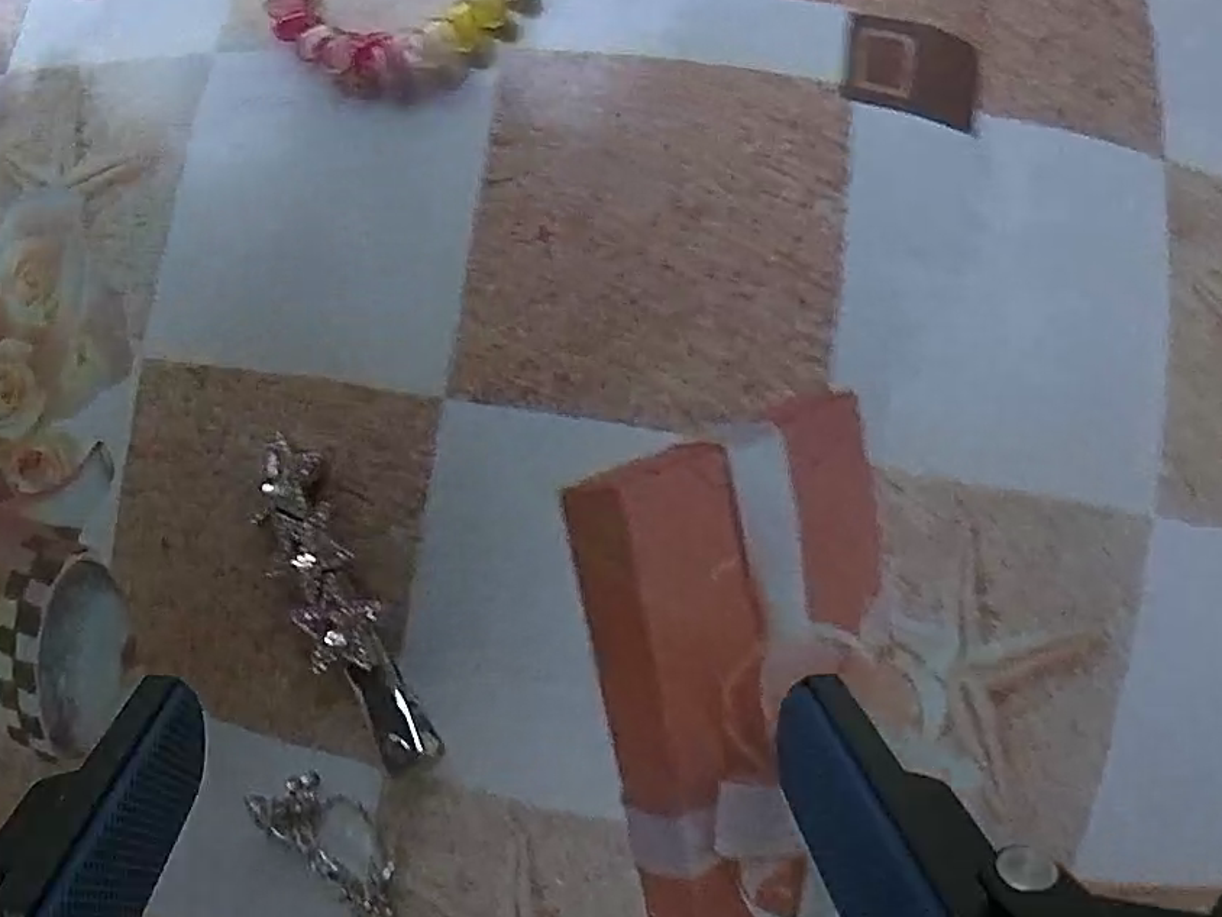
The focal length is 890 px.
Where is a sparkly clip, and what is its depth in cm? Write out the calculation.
Position in the image: (330, 609)
Opposite edges: (268, 443), (402, 770)
Apparent size = √((402 − 268)² + (770 − 443)²) = 353 px
Physical size ≈ 6.3 cm
Distance from the camera = focal length × physical size ÷ apparent size = 890 × 6.3 ÷ 353 = 15.9 cm
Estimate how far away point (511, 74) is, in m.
0.155
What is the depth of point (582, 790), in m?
0.145
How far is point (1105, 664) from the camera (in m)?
0.124
